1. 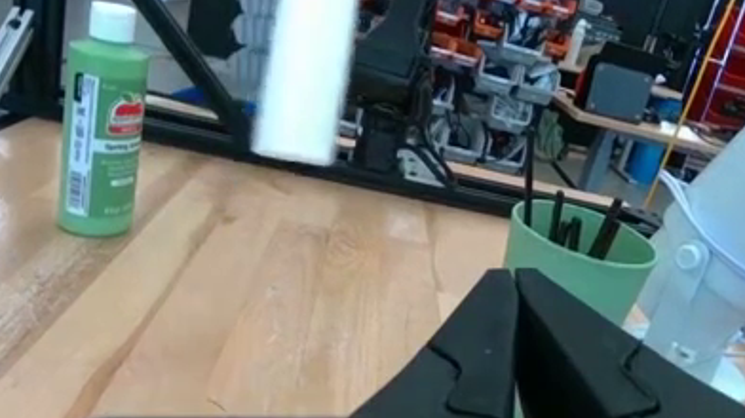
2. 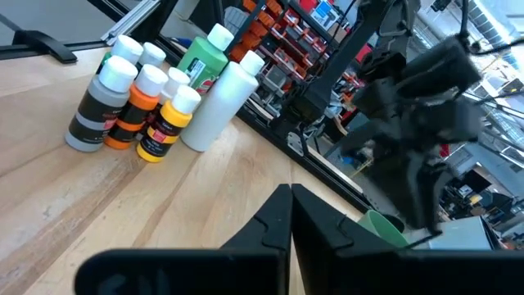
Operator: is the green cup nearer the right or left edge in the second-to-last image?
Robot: right
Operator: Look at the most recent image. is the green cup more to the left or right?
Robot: right
